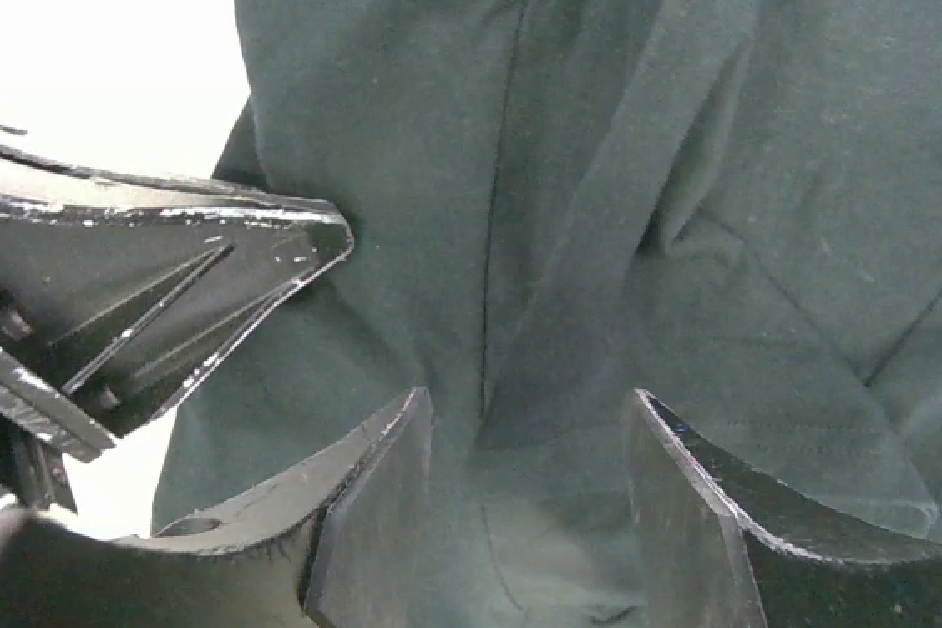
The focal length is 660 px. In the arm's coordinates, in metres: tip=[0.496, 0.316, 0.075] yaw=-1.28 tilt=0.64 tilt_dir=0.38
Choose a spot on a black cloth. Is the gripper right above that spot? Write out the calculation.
Black cloth: pixel (712, 159)
Spot straight below the gripper: (538, 340)
Error right in the image ~ 0.048 m
Error up in the image ~ 0.053 m
Image right, in the arm's axes = (cos(yaw), sin(yaw)) = (cos(-1.28), sin(-1.28)) = (0.287, -0.958)
Image up, in the arm's axes = (-sin(yaw), cos(yaw)) = (0.958, 0.287)
Move = error right * image right + error up * image up = 0.048 * (0.287, -0.958) + 0.053 * (0.958, 0.287) = (0.065, -0.031) m
New position = tip + move = (0.496, 0.316) + (0.065, -0.031) = (0.561, 0.285) m
Distance to move = sqrt(0.065**2 + (-0.031)**2) = 0.072 m
Lined up (within 0.02 m)? 0.072 >= 0.02, so no
